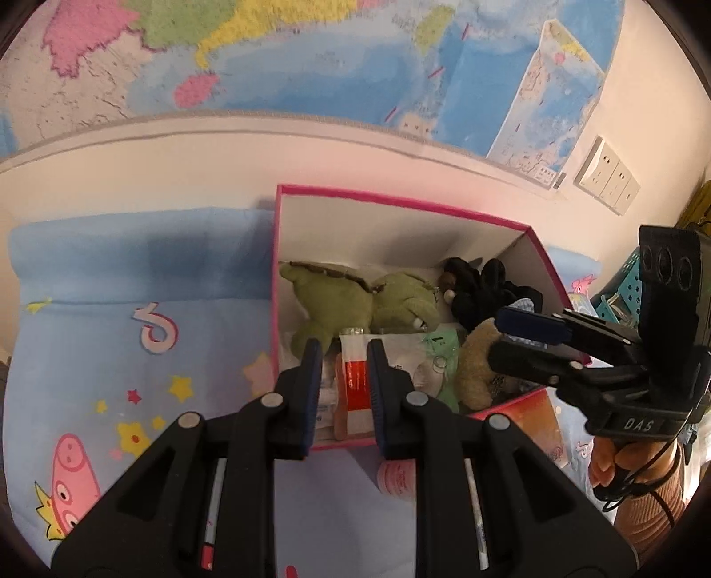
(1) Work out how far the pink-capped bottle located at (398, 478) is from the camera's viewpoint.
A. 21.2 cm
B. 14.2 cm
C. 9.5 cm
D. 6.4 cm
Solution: B
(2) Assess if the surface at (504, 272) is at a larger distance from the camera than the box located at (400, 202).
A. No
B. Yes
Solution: B
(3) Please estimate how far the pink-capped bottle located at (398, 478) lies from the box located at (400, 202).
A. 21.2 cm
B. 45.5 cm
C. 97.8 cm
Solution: A
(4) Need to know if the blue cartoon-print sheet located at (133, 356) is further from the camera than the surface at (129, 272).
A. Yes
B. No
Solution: B
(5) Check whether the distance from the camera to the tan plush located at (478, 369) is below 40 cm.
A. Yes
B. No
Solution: A
